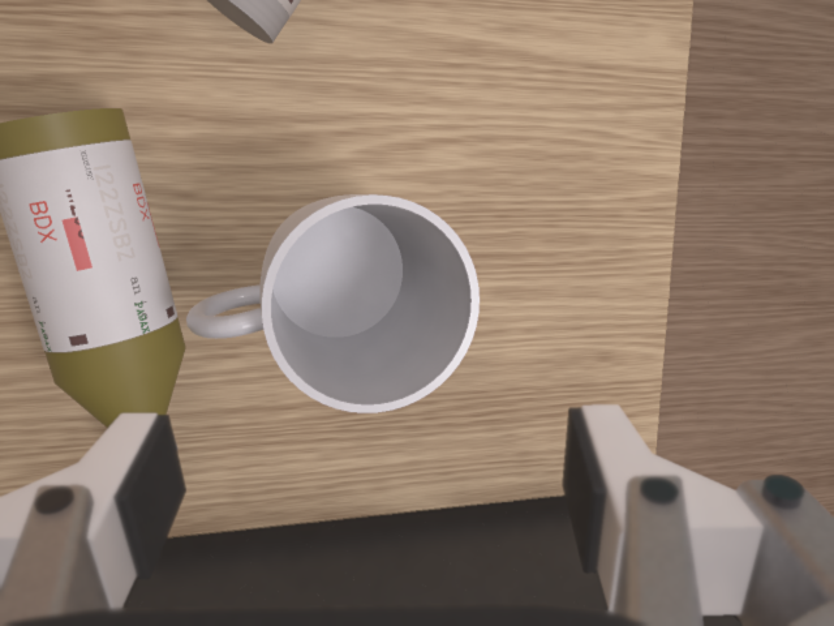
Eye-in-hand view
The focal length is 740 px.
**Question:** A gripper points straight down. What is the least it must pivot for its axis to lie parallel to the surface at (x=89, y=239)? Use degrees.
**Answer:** About 77 degrees

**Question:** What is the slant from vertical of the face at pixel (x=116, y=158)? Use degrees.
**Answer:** About 35 degrees

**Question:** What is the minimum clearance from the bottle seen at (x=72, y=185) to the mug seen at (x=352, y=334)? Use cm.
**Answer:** About 1.1 cm

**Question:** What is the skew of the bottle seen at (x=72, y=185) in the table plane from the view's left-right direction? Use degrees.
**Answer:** About 80 degrees

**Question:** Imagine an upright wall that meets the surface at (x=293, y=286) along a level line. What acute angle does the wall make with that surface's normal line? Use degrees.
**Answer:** About 0 degrees

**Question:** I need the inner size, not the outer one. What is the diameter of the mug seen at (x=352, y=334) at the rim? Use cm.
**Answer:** About 8.9 cm

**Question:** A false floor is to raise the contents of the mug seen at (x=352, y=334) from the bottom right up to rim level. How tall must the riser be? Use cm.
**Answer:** About 10.7 cm

